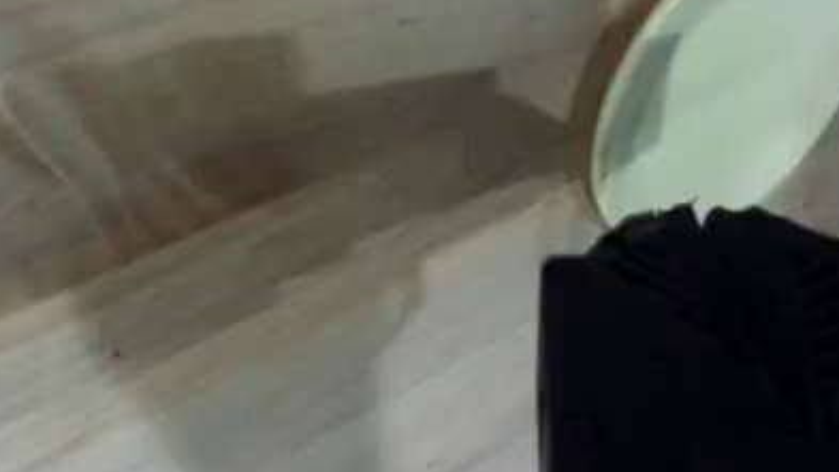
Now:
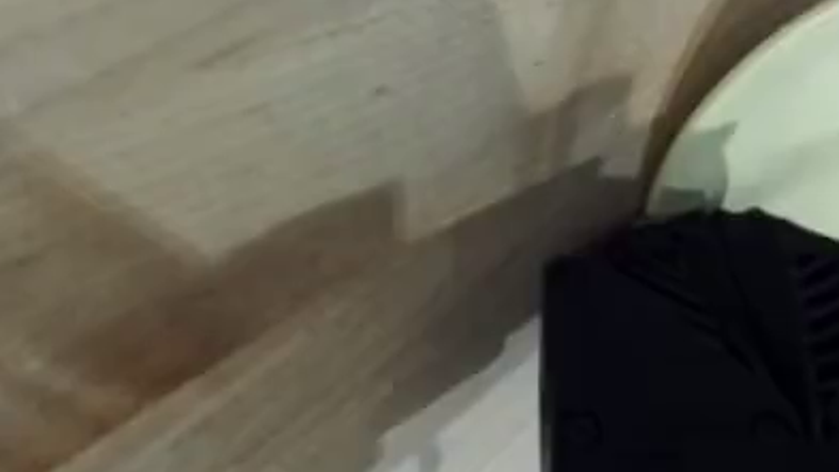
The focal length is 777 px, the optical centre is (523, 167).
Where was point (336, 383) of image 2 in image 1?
[366, 234]
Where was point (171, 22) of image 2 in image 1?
out of view
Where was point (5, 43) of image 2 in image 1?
out of view
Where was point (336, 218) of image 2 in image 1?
[370, 108]
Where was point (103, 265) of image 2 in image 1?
[215, 109]
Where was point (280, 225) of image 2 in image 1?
[330, 105]
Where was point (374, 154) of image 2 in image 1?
[400, 66]
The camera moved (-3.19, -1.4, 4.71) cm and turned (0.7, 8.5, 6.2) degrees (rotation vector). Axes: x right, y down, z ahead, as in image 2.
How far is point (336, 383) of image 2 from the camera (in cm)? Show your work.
Match in image 1: (366, 234)
Lens distortion: small
Without the rotation = (366, 234) rotated by (-0.7, -8.5, -6.2) degrees = (251, 270)
Disparity in y = 270 − 383 = -113 px
Pixels from centre = 270 − 167 = 103 px
Depth = (focal length × move down − pixels from centre × move ahead) / disparity = (777 × (-1.4) − 103 × 4.71) / (-113) = (-1087.8 − 485.13) / (-113) = -1572.93 / (-113) = 13.9 cm
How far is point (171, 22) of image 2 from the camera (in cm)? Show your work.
Match in image 1: out of view, so can't triangulate
Depth by eye ≈ 8.9 cm
